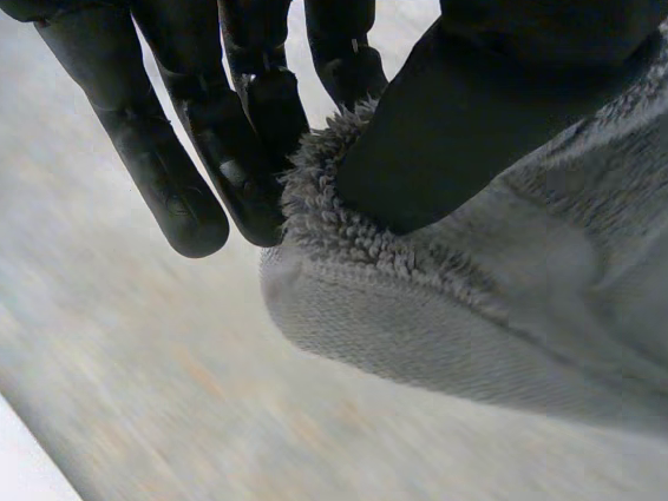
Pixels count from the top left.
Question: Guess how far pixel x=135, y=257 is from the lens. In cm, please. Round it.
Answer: 70 centimeters

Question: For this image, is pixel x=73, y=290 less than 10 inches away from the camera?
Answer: No

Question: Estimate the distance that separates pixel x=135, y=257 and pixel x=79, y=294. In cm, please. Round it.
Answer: 10 centimeters

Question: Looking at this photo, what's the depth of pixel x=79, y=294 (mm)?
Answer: 696 millimeters

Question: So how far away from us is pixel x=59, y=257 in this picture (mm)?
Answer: 719 millimeters

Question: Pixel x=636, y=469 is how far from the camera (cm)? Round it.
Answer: 53 centimeters

